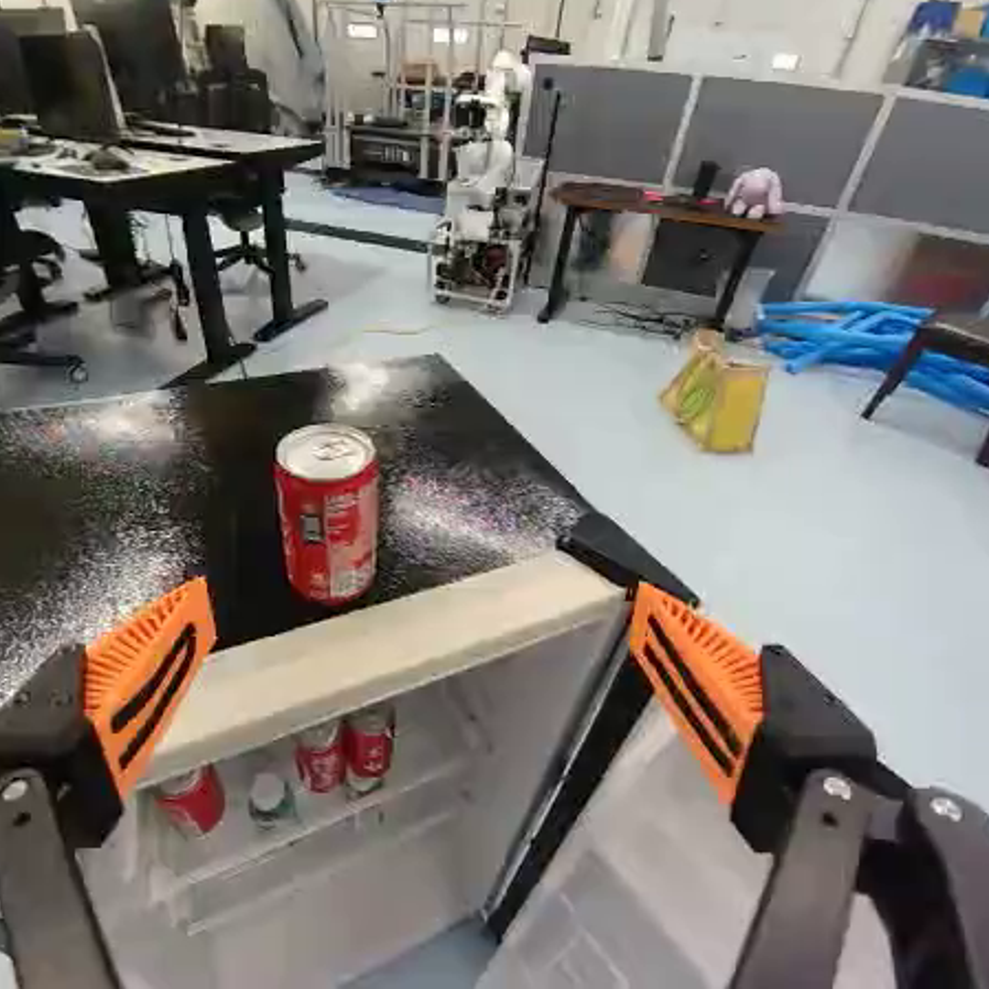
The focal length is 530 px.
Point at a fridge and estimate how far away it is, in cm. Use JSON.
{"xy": [117, 472], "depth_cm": 43.5}
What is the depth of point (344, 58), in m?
5.765
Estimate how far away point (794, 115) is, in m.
2.575
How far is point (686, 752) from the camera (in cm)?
35.7
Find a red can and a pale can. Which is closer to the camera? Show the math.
Red can: at (329, 514), depth ≈ 29.0 cm
Pale can: at (272, 798), depth ≈ 59.2 cm
Compare the depths: 29.0 < 59.2
Answer: red can
